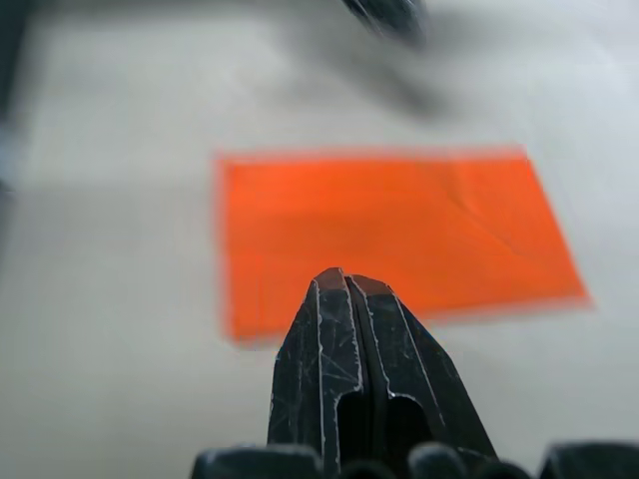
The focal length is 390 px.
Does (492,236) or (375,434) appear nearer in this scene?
(375,434)

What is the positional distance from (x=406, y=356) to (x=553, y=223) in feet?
0.40

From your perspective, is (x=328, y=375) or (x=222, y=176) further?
(x=222, y=176)

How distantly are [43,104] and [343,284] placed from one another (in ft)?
0.54

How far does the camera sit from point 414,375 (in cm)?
6.2

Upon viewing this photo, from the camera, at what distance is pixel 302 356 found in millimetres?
63

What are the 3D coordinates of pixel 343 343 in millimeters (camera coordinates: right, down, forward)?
(4, 18, 65)

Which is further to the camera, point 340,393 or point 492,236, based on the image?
point 492,236

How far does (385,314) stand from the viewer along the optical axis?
0.236 feet

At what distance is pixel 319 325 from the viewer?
6.7cm

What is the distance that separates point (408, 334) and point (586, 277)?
11.2cm

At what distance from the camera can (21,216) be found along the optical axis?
142 mm

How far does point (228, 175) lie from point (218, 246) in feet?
0.10

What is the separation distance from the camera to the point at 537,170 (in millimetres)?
165

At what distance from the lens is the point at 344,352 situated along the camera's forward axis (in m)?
0.06

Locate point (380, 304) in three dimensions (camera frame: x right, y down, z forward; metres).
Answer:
(0.012, 0.013, 0.074)

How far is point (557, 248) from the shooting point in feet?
0.49

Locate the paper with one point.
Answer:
(389,235)
